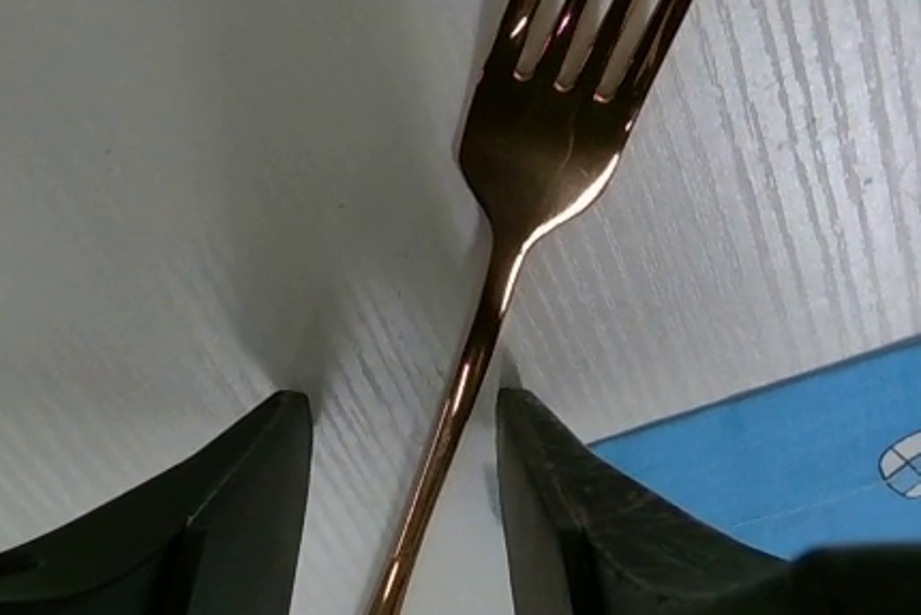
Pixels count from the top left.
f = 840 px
The copper fork located at (545, 151) is on the left or the right of the end effector? Return JSON.
Answer: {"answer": "right"}
how far ahead along the gripper direction is the copper fork located at (545, 151)
In inches, please. Return JSON.
Answer: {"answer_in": 0.6}
